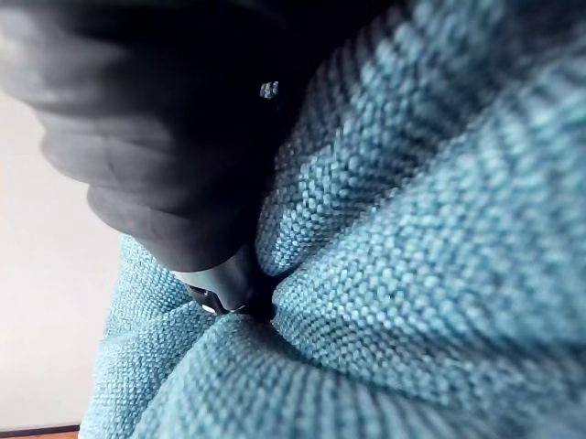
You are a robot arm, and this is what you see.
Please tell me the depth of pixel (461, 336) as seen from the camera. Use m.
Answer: The camera is 0.047 meters from pixel (461, 336).
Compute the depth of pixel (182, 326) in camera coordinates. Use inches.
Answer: Somewhere near 3.3 inches.
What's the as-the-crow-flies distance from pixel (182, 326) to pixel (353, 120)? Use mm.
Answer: Close to 75 millimeters.
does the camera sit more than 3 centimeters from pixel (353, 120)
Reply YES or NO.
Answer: YES
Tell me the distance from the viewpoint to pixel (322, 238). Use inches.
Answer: Approximately 2.4 inches.
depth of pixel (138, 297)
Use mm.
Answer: 94 millimeters.
